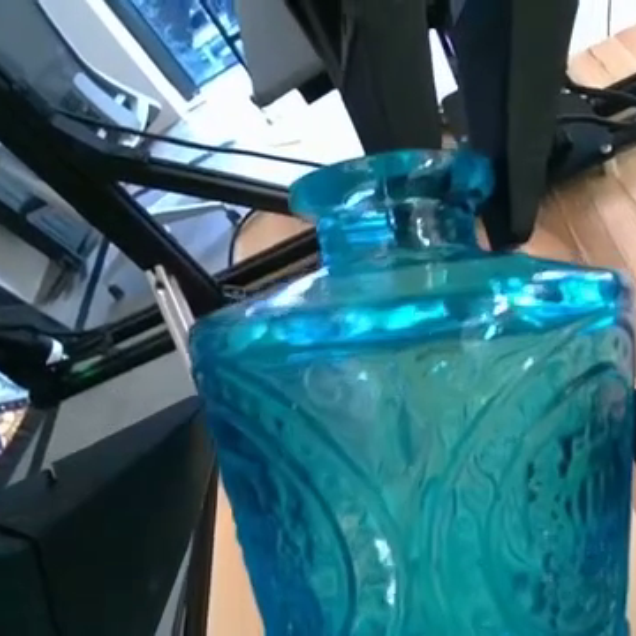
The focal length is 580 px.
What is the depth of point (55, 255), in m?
2.901
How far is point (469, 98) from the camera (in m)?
0.104
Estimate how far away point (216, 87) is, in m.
3.370
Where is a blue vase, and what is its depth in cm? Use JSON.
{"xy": [416, 382], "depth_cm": 6.4}
